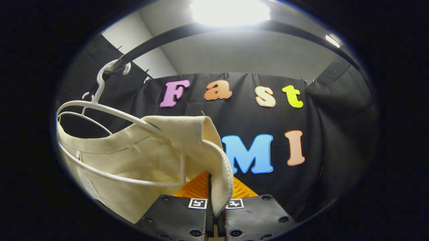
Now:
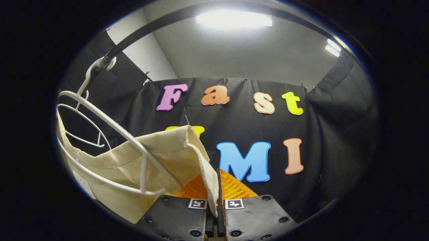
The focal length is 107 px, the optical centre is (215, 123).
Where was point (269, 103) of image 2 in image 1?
[270, 96]
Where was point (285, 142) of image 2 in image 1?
[286, 134]
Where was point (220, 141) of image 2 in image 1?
[224, 135]
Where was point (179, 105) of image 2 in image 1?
[182, 101]
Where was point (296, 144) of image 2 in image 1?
[297, 136]
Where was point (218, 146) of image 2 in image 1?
[222, 139]
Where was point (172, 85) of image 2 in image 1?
[174, 81]
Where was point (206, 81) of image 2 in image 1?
[208, 76]
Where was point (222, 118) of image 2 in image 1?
[226, 112]
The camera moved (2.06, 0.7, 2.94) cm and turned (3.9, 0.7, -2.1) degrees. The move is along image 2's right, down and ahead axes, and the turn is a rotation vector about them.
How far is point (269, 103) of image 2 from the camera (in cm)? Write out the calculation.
Match in image 1: (270, 96)
Lens distortion: too large to triangulate
Depth ≈ 83.2 cm
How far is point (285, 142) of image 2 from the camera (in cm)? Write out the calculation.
Match in image 1: (286, 134)
Lens distortion: too large to triangulate
Depth ≈ 63.6 cm
